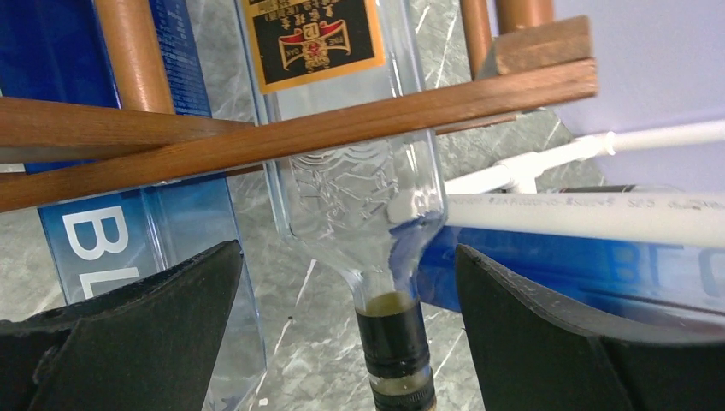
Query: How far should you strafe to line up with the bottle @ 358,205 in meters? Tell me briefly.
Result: 0.005m right, approximately.
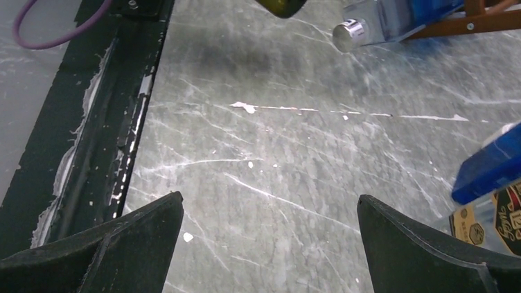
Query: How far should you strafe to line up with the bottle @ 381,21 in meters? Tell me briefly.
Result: 0.127m right, approximately.
